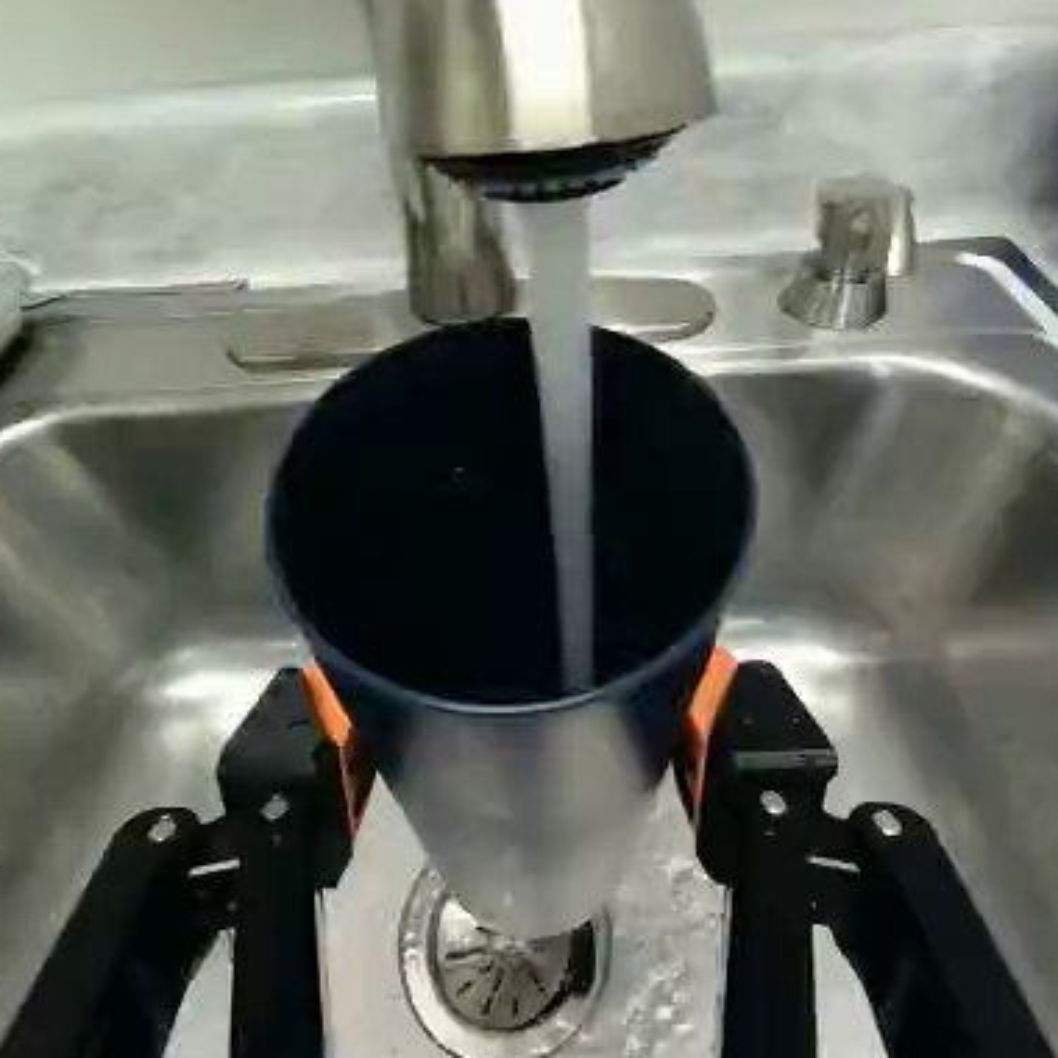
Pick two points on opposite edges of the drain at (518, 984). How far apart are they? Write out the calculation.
Real span ≈ 10.7 cm
Edge pixels: (400, 955), (594, 1004)
Span in pixels = √((594 − 400)² + (1004 − 955)²) = 200 px
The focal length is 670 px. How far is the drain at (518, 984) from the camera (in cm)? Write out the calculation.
Depth = focal length × real span ÷ span in pixels = 670 × 10.7 ÷ 200 = 35.8 cm
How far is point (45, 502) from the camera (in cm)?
35.5
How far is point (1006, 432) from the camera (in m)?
0.31
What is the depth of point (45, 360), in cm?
37.1
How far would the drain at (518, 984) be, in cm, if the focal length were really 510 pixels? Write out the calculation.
Depth = focal length × real span ÷ span in pixels = 510 × 10.7 ÷ 200 = 27.3 cm
